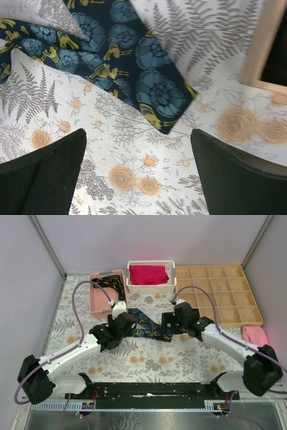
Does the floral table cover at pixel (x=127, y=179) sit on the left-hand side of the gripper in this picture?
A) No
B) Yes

B

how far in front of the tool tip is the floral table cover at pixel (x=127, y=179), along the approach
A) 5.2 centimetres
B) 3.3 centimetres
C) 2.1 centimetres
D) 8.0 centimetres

C

